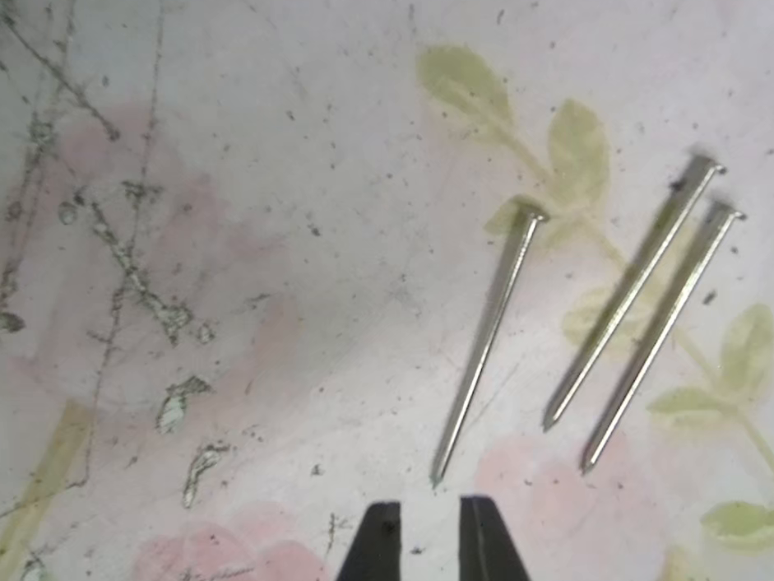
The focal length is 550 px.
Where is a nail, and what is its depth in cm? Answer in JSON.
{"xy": [723, 212], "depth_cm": 13.3}
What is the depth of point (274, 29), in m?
0.12
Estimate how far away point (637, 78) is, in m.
0.12
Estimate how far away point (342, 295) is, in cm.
13.5
